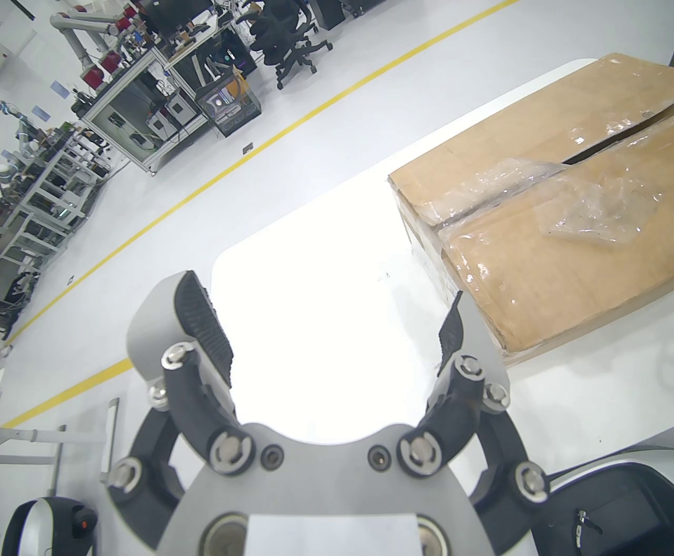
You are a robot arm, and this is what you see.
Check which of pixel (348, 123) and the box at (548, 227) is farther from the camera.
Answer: pixel (348, 123)
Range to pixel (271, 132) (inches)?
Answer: about 87 in
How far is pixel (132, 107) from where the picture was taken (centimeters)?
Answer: about 270 cm
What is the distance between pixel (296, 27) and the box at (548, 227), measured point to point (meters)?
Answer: about 3.20 m
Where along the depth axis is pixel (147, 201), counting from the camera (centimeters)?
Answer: about 276 cm
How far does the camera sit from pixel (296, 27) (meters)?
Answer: about 2.27 m
